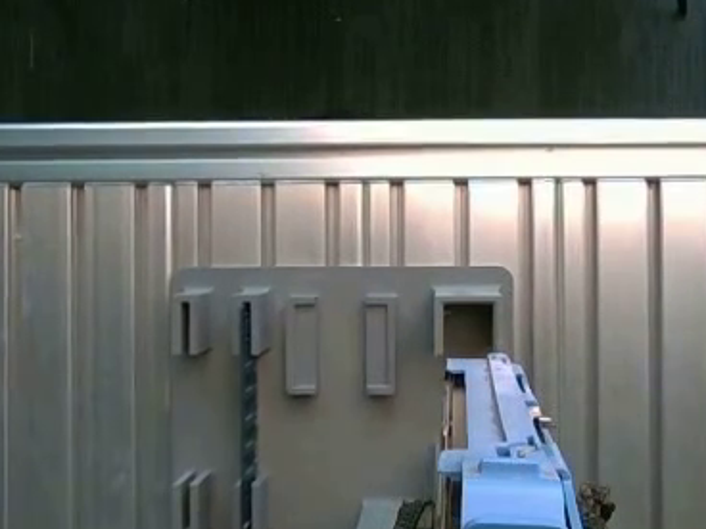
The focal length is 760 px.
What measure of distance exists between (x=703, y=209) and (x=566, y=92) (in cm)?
85.8

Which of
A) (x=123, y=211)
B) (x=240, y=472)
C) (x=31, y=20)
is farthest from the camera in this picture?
(x=31, y=20)

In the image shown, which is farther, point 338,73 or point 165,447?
point 338,73

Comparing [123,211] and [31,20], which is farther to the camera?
[31,20]

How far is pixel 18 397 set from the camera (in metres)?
0.505

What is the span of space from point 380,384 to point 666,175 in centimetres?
21.7

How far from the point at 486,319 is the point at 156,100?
103.6cm

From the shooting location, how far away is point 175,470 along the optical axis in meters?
0.488

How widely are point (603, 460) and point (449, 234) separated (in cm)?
16.9

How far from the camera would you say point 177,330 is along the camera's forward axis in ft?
1.505

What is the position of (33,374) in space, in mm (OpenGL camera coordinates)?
(-196, -67, -503)

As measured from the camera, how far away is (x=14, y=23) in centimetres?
137.2

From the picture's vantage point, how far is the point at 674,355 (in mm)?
452

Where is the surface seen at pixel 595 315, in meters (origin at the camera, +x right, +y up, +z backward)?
(0.150, -0.032, -0.457)

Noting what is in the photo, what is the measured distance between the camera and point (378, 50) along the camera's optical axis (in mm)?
1289

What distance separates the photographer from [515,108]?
126.2 cm

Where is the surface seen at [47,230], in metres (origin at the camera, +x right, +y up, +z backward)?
(-0.188, 0.022, -0.498)

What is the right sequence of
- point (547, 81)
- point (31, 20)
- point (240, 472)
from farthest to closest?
point (31, 20) > point (547, 81) > point (240, 472)

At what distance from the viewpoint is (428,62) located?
127.8 cm

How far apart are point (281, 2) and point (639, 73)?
0.631 metres

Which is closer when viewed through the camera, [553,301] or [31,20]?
[553,301]

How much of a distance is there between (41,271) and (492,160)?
289 millimetres

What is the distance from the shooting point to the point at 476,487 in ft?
0.439
